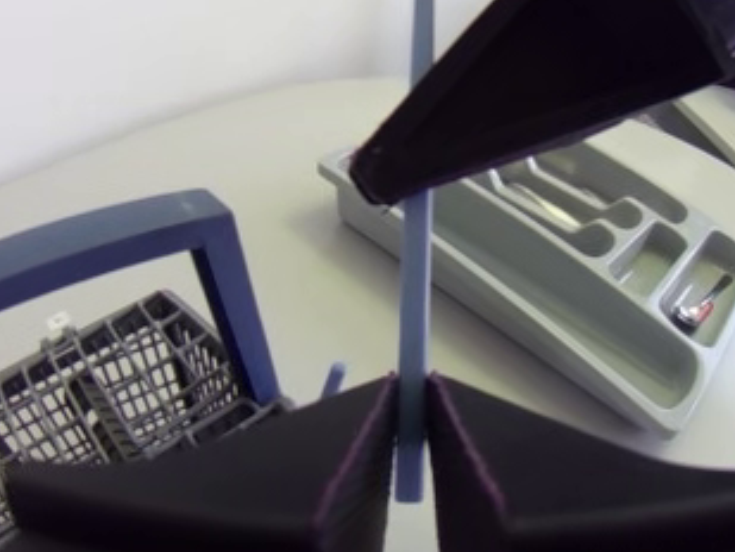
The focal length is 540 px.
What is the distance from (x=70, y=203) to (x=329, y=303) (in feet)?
0.99

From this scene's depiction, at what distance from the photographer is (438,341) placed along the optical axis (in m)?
0.39

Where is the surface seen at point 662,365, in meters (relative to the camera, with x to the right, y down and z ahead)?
(0.222, 0.070, 0.362)

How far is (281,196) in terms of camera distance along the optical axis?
1.711 ft

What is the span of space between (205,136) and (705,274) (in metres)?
0.57

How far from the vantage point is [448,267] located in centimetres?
38.6

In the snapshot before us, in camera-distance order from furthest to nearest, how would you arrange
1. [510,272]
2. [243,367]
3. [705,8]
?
[510,272], [243,367], [705,8]

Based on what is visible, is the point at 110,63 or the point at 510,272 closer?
the point at 510,272

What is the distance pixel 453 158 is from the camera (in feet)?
0.35

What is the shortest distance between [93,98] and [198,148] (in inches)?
6.13

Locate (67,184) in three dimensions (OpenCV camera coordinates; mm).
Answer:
(-328, -95, 518)

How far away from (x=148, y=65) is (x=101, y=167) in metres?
0.15

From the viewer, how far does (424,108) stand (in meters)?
0.11

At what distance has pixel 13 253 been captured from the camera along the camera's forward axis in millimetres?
105

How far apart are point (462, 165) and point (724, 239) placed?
493 mm

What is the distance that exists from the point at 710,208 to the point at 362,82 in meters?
0.53

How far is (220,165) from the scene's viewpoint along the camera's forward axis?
561 mm

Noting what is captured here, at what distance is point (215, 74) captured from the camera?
0.68 m

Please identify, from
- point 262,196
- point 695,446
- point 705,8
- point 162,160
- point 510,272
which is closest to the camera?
point 705,8

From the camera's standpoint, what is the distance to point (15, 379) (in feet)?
0.63

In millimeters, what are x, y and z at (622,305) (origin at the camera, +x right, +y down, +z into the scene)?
(192, 24, 376)

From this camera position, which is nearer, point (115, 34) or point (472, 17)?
point (115, 34)

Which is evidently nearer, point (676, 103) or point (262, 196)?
point (262, 196)
